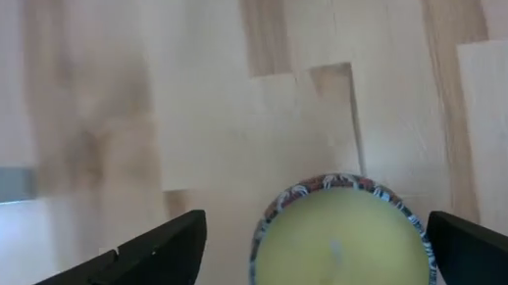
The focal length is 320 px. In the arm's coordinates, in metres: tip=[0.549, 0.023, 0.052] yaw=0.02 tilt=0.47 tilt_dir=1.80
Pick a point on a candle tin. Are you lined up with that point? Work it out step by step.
Candle tin: pixel (342, 256)
Spot straight below the gripper: (319, 223)
Gap right in the image ≈ 0.008 m
Gap up in the image ≈ -0.010 m
Image right, in the arm's axes = (cos(yaw), sin(yaw)) = (cos(0.02), sin(0.02)) = (1.000, 0.020)
Image up, in the arm's axes = (-sin(yaw), cos(yaw)) = (-0.020, 1.000)
Move = gap right · image right + gap up · image up = 0.008 · (1.000, 0.020) + (-0.010) · (-0.020, 1.000) = (0.008, -0.010) m
Goal = tip + move = (0.549, 0.023) + (0.008, -0.010) = (0.557, 0.013) m
Distance to move = √(0.008² + (-0.010)²) = 0.013 m
Lined up (within 0.02 m)? 0.013 < 0.02, so yes
